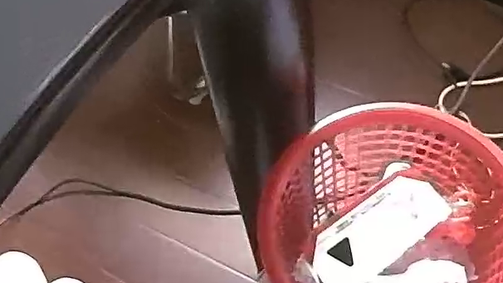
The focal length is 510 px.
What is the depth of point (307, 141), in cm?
39.8
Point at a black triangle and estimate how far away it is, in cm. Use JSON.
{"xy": [341, 251], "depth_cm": 40.6}
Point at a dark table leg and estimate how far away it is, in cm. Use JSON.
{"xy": [265, 56], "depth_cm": 34.7}
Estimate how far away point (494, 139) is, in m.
0.859
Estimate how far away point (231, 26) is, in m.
0.320
